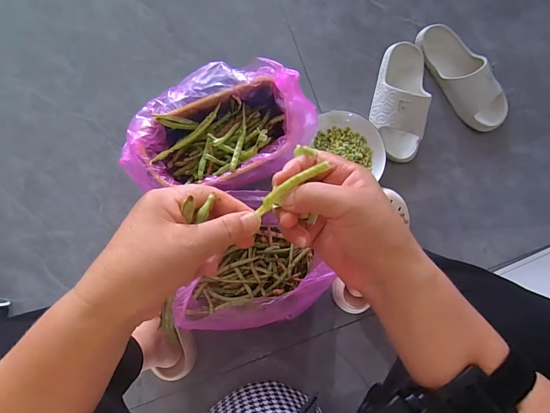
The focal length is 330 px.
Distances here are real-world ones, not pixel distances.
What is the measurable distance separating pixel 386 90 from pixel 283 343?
0.572 metres

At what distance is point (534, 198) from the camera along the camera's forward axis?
0.746 m

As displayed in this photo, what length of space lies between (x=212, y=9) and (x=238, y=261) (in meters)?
0.550

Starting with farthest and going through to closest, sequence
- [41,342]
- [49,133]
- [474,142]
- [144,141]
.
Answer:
[474,142] > [49,133] > [144,141] > [41,342]

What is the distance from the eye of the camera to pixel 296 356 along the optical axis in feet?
2.217

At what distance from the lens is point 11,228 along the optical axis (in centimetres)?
66.4

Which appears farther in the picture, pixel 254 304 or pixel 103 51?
pixel 103 51

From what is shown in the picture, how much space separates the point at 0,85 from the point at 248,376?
777 millimetres

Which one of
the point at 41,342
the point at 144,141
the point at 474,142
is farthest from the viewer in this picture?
the point at 474,142

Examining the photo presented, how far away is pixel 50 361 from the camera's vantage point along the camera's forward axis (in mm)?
181

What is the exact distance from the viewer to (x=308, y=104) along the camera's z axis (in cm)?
55.7

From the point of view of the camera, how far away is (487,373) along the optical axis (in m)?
0.205

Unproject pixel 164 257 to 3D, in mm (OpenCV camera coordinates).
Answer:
(-65, 30, 197)

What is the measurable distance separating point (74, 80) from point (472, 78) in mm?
839

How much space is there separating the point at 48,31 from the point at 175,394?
78.1 centimetres

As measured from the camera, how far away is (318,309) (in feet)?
2.214

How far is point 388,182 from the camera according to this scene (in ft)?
2.333

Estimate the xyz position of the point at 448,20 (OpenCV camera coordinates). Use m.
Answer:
(0.401, -0.430, 0.765)

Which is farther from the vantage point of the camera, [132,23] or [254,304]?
[132,23]

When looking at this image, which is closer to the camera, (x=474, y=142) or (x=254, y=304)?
(x=254, y=304)

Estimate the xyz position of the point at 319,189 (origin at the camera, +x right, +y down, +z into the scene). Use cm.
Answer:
(3.0, -1.2, 22.0)

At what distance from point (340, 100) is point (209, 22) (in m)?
0.335

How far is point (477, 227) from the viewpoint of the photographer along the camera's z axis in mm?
736
